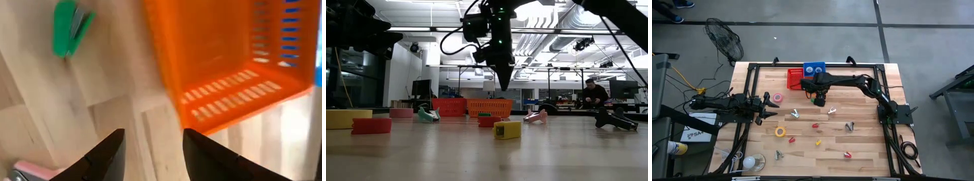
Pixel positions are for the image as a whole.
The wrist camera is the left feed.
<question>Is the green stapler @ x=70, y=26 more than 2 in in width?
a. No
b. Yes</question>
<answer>a. No</answer>
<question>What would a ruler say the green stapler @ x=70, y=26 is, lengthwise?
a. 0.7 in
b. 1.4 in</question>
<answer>b. 1.4 in</answer>
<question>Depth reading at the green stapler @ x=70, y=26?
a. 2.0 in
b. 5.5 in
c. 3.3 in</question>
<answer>b. 5.5 in</answer>
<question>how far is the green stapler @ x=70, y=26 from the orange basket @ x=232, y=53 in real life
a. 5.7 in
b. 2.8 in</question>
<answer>a. 5.7 in</answer>
